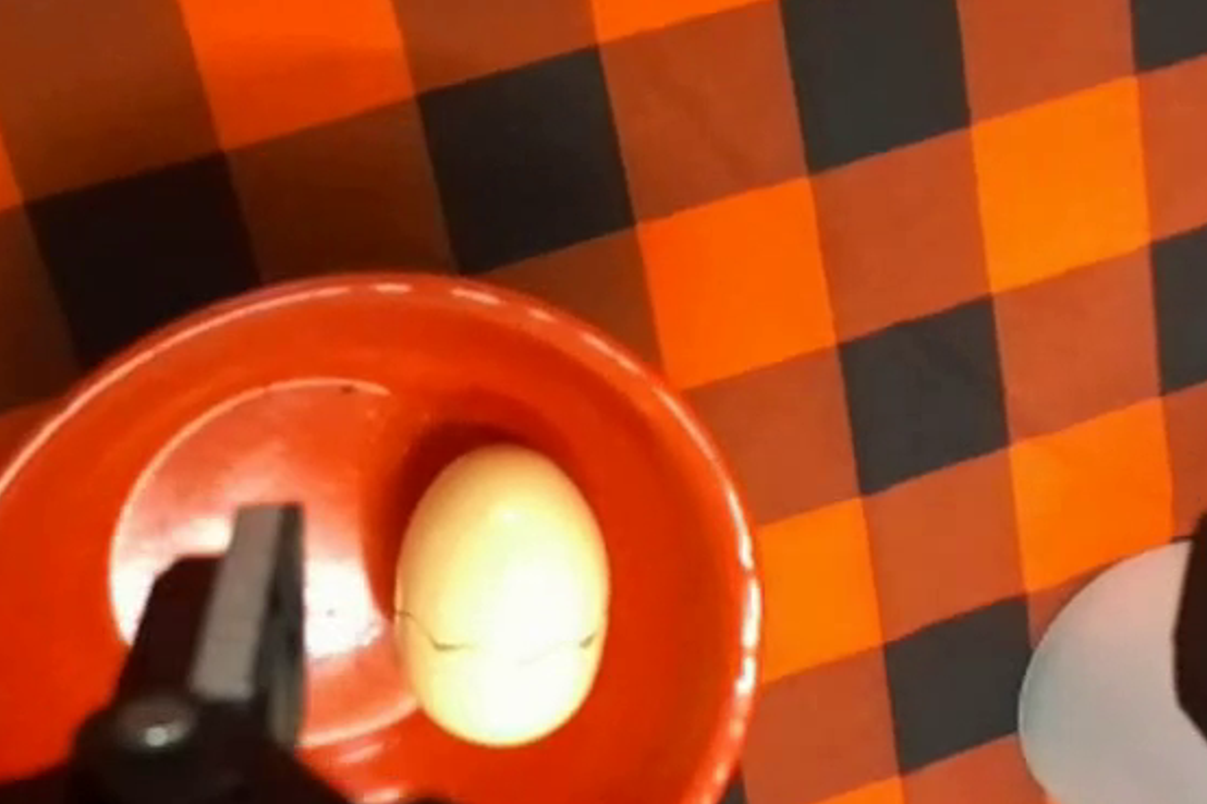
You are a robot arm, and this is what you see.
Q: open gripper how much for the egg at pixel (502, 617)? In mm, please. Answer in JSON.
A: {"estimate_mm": 44}
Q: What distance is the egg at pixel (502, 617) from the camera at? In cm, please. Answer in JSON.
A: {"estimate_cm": 31.9}
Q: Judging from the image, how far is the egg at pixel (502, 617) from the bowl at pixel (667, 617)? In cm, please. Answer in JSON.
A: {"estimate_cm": 4.0}
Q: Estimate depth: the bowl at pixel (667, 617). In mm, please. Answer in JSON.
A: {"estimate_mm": 336}
